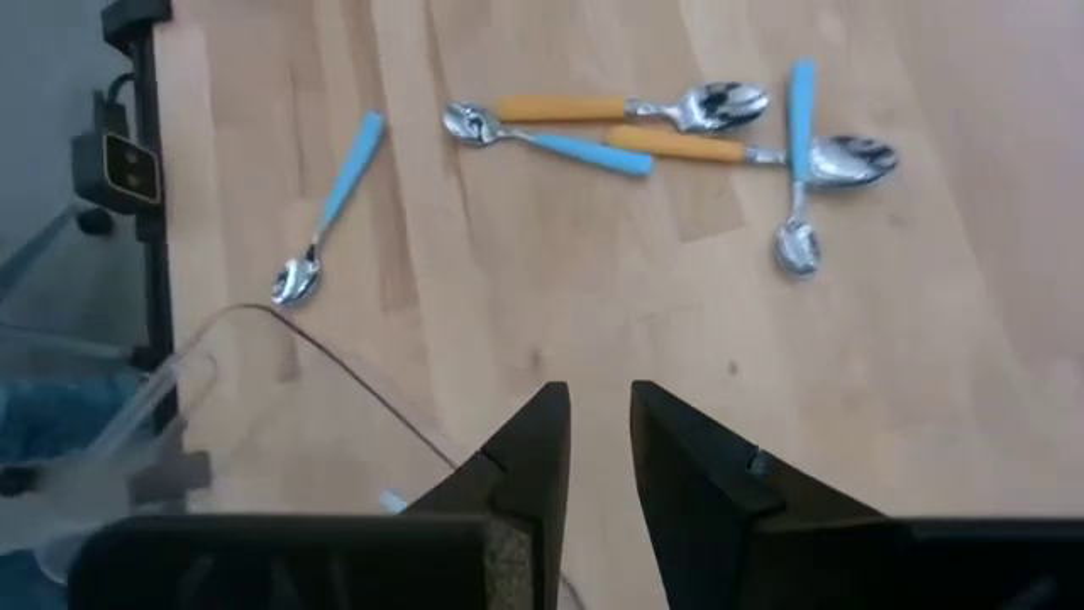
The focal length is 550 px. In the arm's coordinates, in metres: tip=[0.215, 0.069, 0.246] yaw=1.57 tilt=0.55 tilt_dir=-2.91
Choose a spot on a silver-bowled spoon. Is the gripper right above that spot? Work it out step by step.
Silver-bowled spoon: pixel (298, 277)
Where the gripper would land: (613, 403)
Offset right in the picture ≈ -0.220 m
Offset up in the picture ≈ 0.087 m
Picture right, in the arm's axes = (cos(yaw), sin(yaw)) = (cos(1.57), sin(1.57)) = (0.001, 1.000)
Picture up, in the arm's axes = (-sin(yaw), cos(yaw)) = (-1.000, 0.001)
Move = offset right * picture right + offset up * picture up = -0.220 * (0.001, 1.000) + 0.087 * (-1.000, 0.001) = (-0.087, -0.220) m
Goal = tip + move = (0.215, 0.069) + (-0.087, -0.220) = (0.128, -0.151) m
Length of the move = sqrt((-0.087)^2 + (-0.220)^2) = 0.237 m
Lined up (within 0.02 m)? 0.237 >= 0.02, so no
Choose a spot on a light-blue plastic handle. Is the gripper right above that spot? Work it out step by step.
Light-blue plastic handle: pixel (627, 161)
Where the gripper would land: (613, 403)
Offset right in the picture ≈ 0.013 m
Offset up in the picture ≈ 0.168 m
Picture right, in the arm's axes = (cos(yaw), sin(yaw)) = (cos(1.57), sin(1.57)) = (0.001, 1.000)
Picture up, in the arm's axes = (-sin(yaw), cos(yaw)) = (-1.000, 0.001)
Move = offset right * picture right + offset up * picture up = 0.013 * (0.001, 1.000) + 0.168 * (-1.000, 0.001) = (-0.168, 0.013) m
Goal = tip + move = (0.215, 0.069) + (-0.168, 0.013) = (0.047, 0.082) m
Length of the move = sqrt((-0.168)^2 + 0.013^2) = 0.169 m
Lined up (within 0.02 m)? 0.169 >= 0.02, so no
